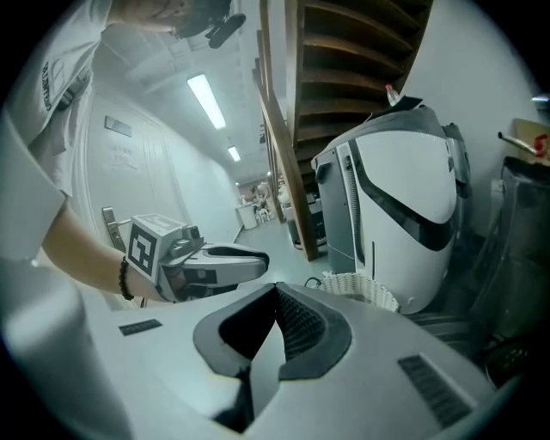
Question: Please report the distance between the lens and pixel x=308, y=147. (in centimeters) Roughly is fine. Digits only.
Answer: 134

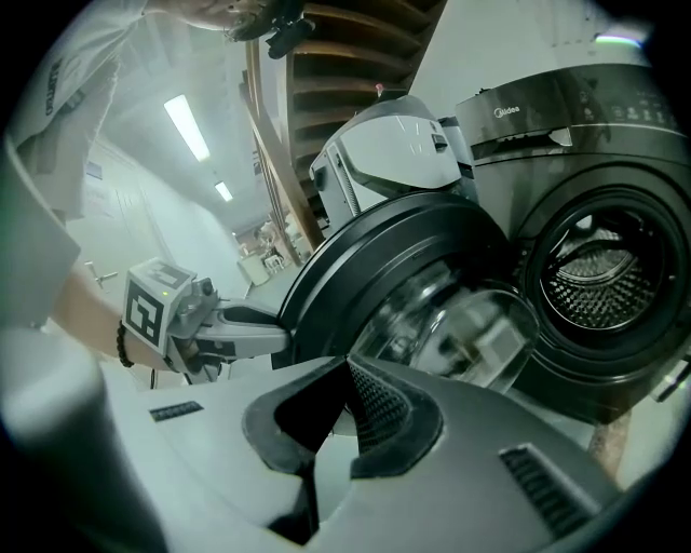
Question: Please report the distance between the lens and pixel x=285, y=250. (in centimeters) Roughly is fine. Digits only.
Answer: 365

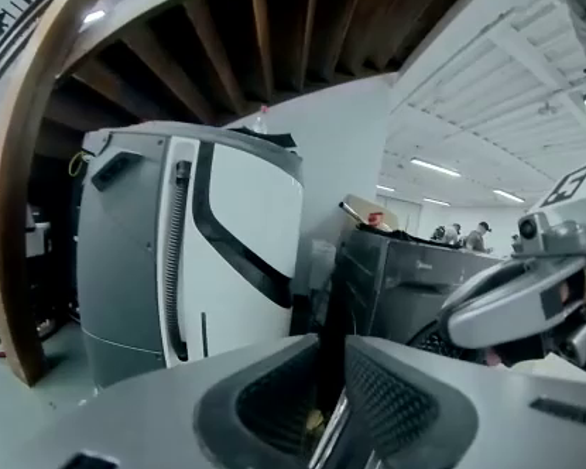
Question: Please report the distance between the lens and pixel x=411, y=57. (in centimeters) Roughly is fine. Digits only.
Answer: 138

